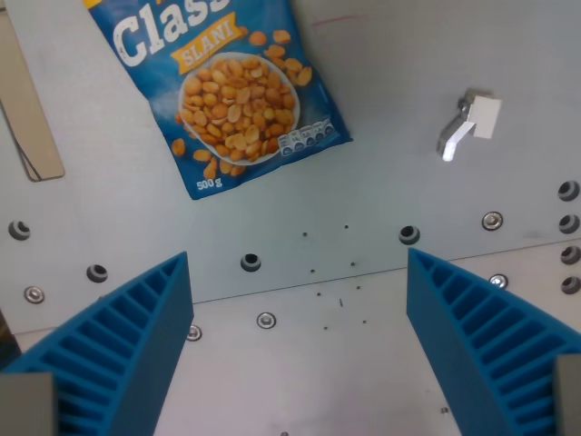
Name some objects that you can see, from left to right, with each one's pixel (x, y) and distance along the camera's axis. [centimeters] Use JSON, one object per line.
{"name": "beige flat strip", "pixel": [21, 105], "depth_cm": 42.6}
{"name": "blue peanut bag", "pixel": [231, 87], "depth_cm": 39.0}
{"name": "white metal bracket", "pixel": [479, 112], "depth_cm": 41.1}

